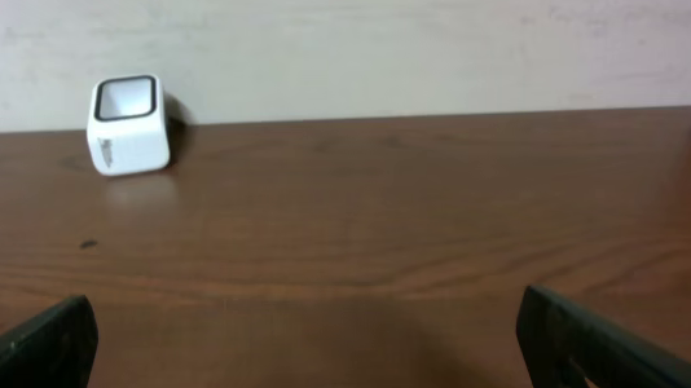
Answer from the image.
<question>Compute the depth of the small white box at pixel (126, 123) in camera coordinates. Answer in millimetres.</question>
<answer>469 mm</answer>
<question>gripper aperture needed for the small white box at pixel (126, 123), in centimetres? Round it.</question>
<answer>8 cm</answer>
